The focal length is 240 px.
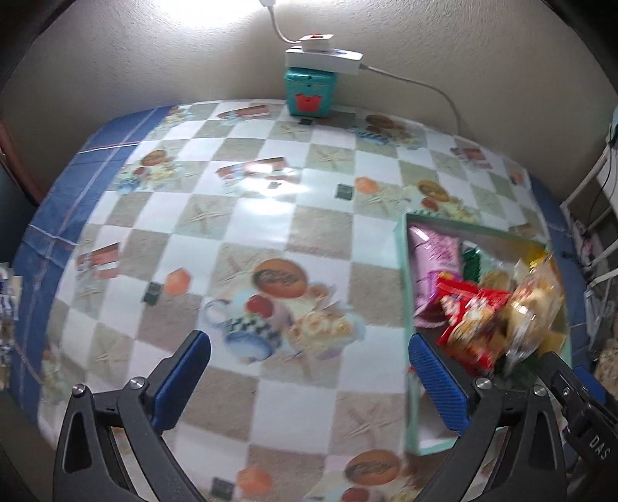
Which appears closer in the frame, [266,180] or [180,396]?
[180,396]

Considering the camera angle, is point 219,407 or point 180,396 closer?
point 180,396

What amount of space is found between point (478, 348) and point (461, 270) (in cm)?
8.8

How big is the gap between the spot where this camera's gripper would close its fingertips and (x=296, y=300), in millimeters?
85

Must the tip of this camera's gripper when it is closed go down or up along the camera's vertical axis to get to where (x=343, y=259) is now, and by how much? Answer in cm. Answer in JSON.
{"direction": "up", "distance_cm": 4.1}

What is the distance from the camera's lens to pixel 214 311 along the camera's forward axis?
0.671ft

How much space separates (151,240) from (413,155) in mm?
393

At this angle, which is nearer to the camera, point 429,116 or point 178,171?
point 178,171

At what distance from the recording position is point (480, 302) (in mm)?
151

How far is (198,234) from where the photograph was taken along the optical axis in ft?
0.786

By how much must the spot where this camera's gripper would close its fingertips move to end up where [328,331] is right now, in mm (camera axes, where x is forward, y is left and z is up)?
(73, -18, -23)

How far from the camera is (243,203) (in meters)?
0.260

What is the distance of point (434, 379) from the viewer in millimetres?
79

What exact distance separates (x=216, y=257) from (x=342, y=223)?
0.453 ft

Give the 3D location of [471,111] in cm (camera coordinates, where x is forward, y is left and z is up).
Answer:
(31.4, -32.8, 31.0)

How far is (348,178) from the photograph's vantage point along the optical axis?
0.287 meters

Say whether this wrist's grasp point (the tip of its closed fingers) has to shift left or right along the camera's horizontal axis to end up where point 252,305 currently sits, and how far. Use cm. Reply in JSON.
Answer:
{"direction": "left", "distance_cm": 5.1}

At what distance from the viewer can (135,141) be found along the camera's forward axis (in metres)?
0.323

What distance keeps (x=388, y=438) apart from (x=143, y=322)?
0.845 feet

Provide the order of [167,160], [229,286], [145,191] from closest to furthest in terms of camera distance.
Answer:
[229,286], [145,191], [167,160]

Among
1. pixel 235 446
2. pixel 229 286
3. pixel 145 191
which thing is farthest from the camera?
pixel 145 191

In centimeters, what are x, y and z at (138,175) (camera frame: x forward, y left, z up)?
(27.9, 26.3, 13.9)

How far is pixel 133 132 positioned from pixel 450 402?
600mm

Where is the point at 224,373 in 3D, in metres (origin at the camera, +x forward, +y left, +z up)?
(0.181, 0.072, -0.094)

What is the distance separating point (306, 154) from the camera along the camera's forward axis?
0.305 meters

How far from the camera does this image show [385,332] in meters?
0.206

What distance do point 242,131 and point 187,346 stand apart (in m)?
0.351
